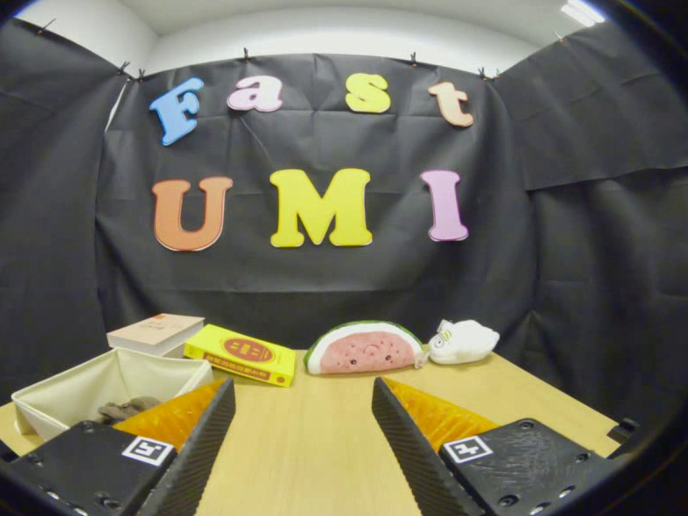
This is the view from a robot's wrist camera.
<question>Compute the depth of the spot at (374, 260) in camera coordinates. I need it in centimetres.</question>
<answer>98.7 centimetres</answer>
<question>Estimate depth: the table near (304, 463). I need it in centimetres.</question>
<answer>30.6 centimetres</answer>
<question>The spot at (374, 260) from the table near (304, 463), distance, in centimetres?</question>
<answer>77.7 centimetres</answer>
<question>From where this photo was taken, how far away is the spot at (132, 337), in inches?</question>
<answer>20.6 inches</answer>
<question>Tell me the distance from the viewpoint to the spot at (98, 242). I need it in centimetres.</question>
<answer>82.6 centimetres</answer>
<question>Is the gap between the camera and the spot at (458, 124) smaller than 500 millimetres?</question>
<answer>no</answer>
